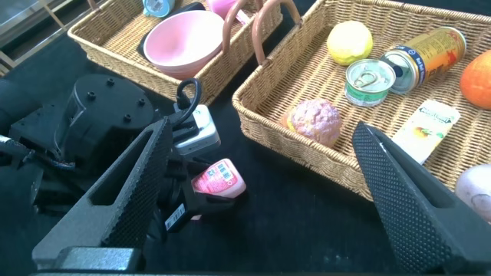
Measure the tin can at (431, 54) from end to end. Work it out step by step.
Actual size ≈ 10.1 cm
Edges: (395, 72), (464, 38)
Size in the image = √((464 − 395)² + (72 − 38)²) = 77 px
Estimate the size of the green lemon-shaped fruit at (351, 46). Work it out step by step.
Actual size ≈ 6.5 cm
Edges: (342, 23), (357, 60)
Size in the image = √((357 − 342)² + (60 − 23)²) = 40 px
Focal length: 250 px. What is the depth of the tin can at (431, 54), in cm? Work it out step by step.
Depth = focal length × actual size ÷ size in the image = 250 × 10.1 ÷ 77 = 32.8 cm
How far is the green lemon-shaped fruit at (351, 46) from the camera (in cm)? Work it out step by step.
Depth = focal length × actual size ÷ size in the image = 250 × 6.5 ÷ 40 = 40.6 cm
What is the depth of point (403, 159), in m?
0.10
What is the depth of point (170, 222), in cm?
26.2
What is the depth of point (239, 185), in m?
0.33
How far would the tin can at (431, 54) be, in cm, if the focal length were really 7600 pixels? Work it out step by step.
Depth = focal length × actual size ÷ size in the image = 7600 × 10.1 ÷ 77 = 996.9 cm
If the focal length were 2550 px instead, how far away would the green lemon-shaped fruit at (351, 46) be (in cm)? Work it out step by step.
Depth = focal length × actual size ÷ size in the image = 2550 × 6.5 ÷ 40 = 414.4 cm
